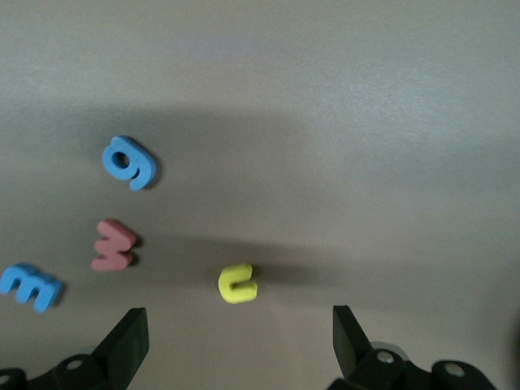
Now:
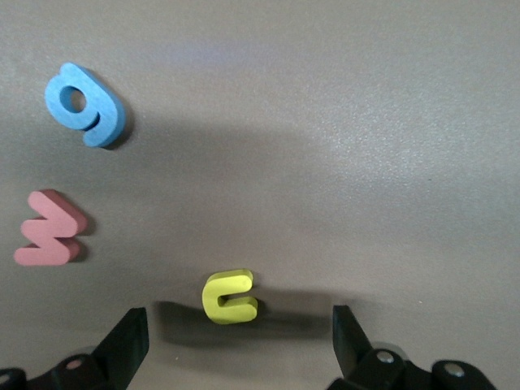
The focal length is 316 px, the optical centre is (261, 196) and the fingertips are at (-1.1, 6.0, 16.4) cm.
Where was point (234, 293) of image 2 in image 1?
[240, 282]
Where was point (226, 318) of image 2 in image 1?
[235, 299]
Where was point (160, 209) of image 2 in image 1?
[184, 226]
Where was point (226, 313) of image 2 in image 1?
[235, 295]
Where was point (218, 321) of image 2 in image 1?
[230, 301]
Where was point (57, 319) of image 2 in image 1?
[122, 305]
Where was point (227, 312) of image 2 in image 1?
[236, 295]
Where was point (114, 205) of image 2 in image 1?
[154, 225]
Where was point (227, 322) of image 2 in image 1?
[237, 302]
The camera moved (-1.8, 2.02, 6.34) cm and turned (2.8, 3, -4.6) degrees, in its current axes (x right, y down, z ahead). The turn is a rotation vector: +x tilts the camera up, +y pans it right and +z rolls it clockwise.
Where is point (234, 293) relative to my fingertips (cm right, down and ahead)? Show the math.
Match in image 1: (240, 282)
Lens distortion: small
Corrected for the turn = (240, 282) rotated by (-2.8, -3, 4.6) degrees = (215, 297)
Parallax in x = 215 − 234 = -19 px
Pixels from centre = 215 − 261 = -46 px
Depth = (focal length × move right − pixels from centre × move ahead) ÷ parallax = (316 × (-1.8) − (-46) × 6.34) ÷ (-19) = (-568.8 − (-291.64)) ÷ (-19) = -277.16 ÷ (-19) = 14.6 cm
Right of the camera = (x − centre x) × depth ÷ focal length = (234 − 261) × 14.6 ÷ 316 = -1.2 cm
Down from the camera = (y − centre y) × depth ÷ focal length = (293 − 196) × 14.6 ÷ 316 = 4.5 cm
Offset = (right, down, depth) − fingertips = (-1.2, 4.5, 14.6) − (-1.1, 6.0, 16.4) = (-0.1, -1.5, -1.8) cm
Between the fingers? maybe
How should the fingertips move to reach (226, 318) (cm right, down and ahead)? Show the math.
Match in image 1: (235, 299)
Lens distortion: small
Corrected for the turn = (235, 299) rotated by (-2.8, -3, 4.6) degrees = (209, 314)
Parallax in x = 209 − 226 = -17 px
Pixels from centre = 209 − 261 = -52 px
Depth = (focal length × move right − pixels from centre × move ahead) ÷ parallax = (316 × (-1.8) − (-52) × 6.34) ÷ (-17) = (-568.8 − (-329.68)) ÷ (-17) = -239.12 ÷ (-17) = 14.1 cm
Right of the camera = (x − centre x) × depth ÷ focal length = (226 − 261) × 14.1 ÷ 316 = -1.6 cm
Down from the camera = (y − centre y) × depth ÷ focal length = (318 − 196) × 14.1 ÷ 316 = 5.4 cm
Offset = (right, down, depth) − fingertips = (-1.6, 5.4, 14.1) − (-1.1, 6.0, 16.4) = (-0.5, -0.6, -2.3) cm
Between the fingers? yes
